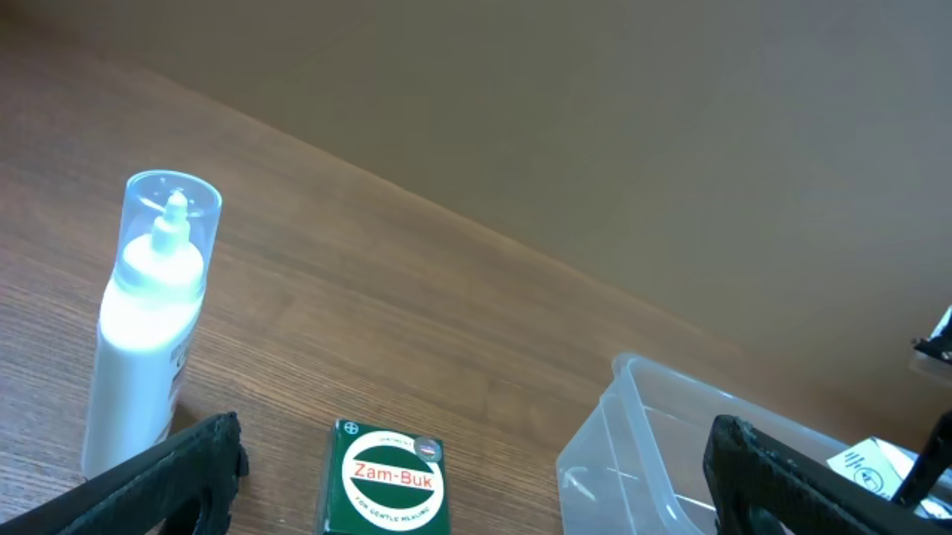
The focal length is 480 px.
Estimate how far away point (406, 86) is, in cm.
54.3
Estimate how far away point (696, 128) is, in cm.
54.8
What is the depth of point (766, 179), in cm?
57.2
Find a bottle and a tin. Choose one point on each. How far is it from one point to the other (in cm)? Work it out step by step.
Bottle: pixel (142, 342), depth: about 16.0 cm
Tin: pixel (386, 476), depth: about 24.4 cm
Offset in the image plane: about 10.4 cm
Depth offset = 24.4 - 16.0 = 8.4 cm
Total distance = sqrt(offset in the image plane^2 + depth offset^2) = sqrt(10.4^2 + 8.4^2) = 13.4 cm
